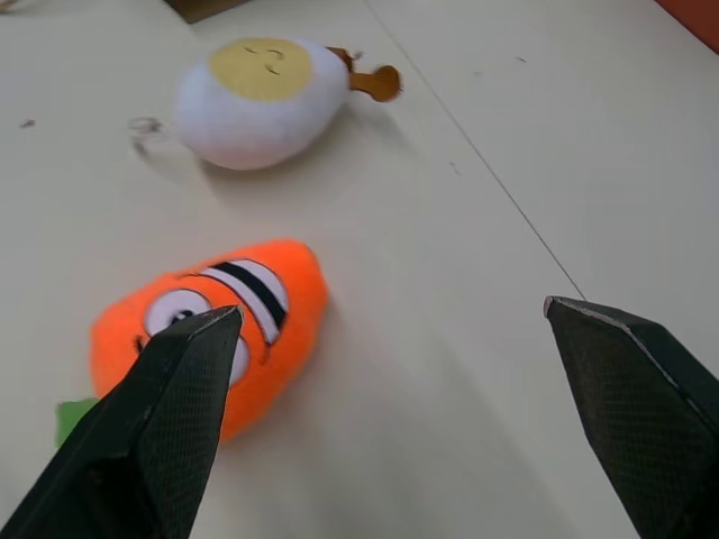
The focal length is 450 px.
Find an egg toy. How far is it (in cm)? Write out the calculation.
Location: (253, 103)
Edge pixels: (250, 39), (310, 143)
Size in the image = √((310 − 250)² + (143 − 39)²) = 120 px
Actual size ≈ 5.9 cm
Distance from the camera = focal length × actual size / size in the image = 450 × 5.9 / 120 = 22.1 cm
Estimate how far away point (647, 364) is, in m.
0.068
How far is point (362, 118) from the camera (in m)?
0.264
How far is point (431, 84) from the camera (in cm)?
29.0
